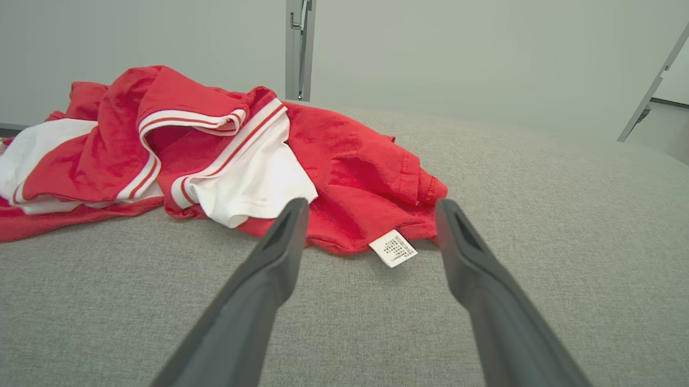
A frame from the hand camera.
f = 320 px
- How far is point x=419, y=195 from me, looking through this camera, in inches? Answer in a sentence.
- In this image, the depth of point x=419, y=195 is roughly 11.1 inches.
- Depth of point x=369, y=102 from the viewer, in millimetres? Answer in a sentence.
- Seen from the camera, point x=369, y=102 lies at a depth of 829 millimetres.
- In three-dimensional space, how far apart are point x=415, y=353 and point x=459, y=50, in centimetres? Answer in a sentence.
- Point x=459, y=50 lies at a distance from point x=415, y=353 of about 74.2 centimetres.
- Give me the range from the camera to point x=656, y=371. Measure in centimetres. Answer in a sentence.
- Relative to the camera, point x=656, y=371 sits at a depth of 22.5 centimetres.
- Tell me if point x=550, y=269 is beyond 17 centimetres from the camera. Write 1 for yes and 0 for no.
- 1
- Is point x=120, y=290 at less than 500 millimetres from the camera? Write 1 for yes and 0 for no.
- 1
